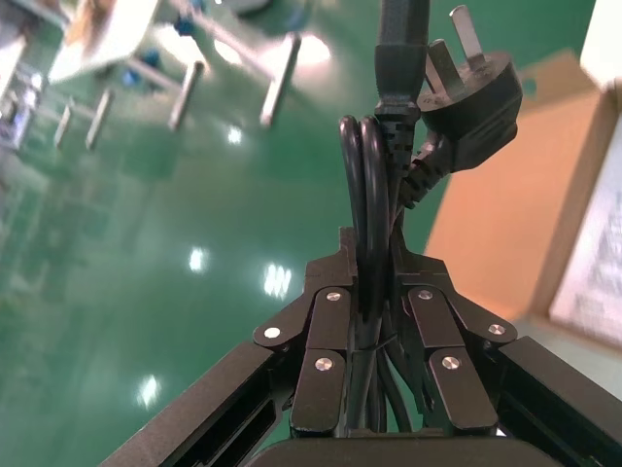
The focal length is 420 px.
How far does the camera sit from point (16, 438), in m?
2.46
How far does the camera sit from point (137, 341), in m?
2.08
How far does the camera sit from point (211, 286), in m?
1.88
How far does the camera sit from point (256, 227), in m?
1.83
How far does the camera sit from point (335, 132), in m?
1.71
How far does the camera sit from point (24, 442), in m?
2.40
